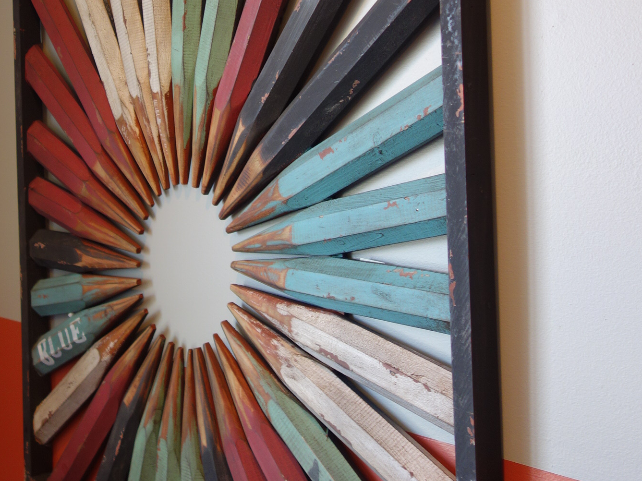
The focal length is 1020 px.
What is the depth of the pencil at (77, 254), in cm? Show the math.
Edge pixels: (28, 246), (139, 263)
True size parallel to the image plane ~ 14.8 cm
Apparent size = sqrt((139 - 28)**2 + (263 - 246)**2) = 112 px
Depth = focal length * true size / apparent size = 1020 * 14.8 / 112 = 134.8 cm
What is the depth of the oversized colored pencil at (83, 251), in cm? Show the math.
Edge pixels: (28, 246), (139, 263)
True size parallel to the image plane ~ 14.7 cm
Apparent size = sqrt((139 - 28)**2 + (263 - 246)**2) = 112 px
Depth = focal length * true size / apparent size = 1020 * 14.7 / 112 = 133.9 cm
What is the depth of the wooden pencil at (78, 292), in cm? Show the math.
Edge pixels: (30, 299), (138, 282)
True size parallel to the image plane ~ 14.4 cm
Apparent size = sqrt((138 - 30)**2 + (299 - 282)**2) = 109 px
Depth = focal length * true size / apparent size = 1020 * 14.4 / 109 = 134.8 cm
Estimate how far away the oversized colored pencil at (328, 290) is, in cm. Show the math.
Edge pixels: (231, 267), (449, 303)
True size parallel to the image plane ~ 21.0 cm
Apparent size = sqrt((449 - 231)**2 + (303 - 267)**2) = 221 px
Depth = focal length * true size / apparent size = 1020 * 21.0 / 221 = 96.9 cm
